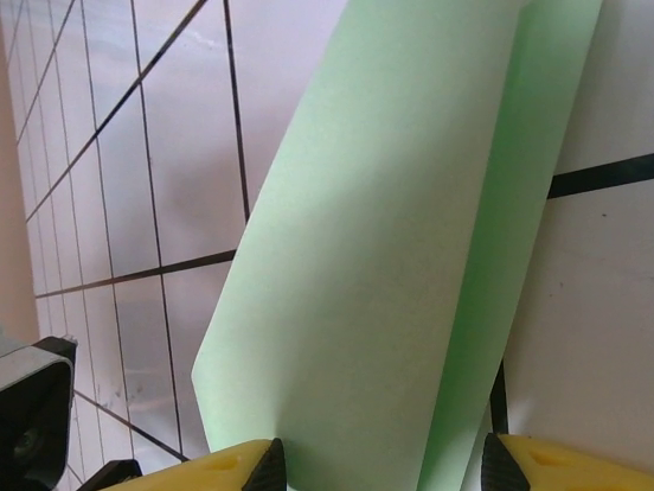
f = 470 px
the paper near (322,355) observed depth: 10.6 cm
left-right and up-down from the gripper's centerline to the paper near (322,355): 1.4 cm left, 1.2 cm up
